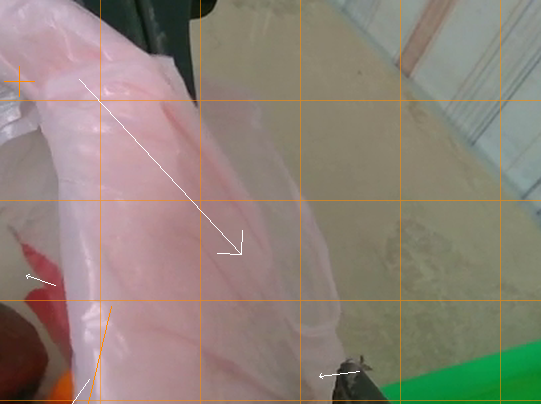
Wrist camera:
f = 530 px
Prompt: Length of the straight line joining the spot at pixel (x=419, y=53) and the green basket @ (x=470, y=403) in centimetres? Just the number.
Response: 48.2

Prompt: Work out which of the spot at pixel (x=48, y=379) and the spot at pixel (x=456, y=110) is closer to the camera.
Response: spot at pixel (x=48, y=379)

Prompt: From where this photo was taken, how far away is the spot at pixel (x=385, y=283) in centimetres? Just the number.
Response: 44.3

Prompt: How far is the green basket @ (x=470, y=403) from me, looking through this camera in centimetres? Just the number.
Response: 30.5

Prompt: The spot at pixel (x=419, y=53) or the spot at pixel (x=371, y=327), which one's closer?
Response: spot at pixel (x=371, y=327)

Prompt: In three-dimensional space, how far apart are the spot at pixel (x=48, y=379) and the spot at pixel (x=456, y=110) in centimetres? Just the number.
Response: 53.6

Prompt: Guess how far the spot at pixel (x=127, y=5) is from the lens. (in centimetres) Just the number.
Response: 10.0

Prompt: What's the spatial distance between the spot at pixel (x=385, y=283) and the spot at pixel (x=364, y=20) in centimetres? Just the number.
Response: 43.5

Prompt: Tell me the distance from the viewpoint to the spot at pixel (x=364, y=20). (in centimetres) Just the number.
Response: 73.3

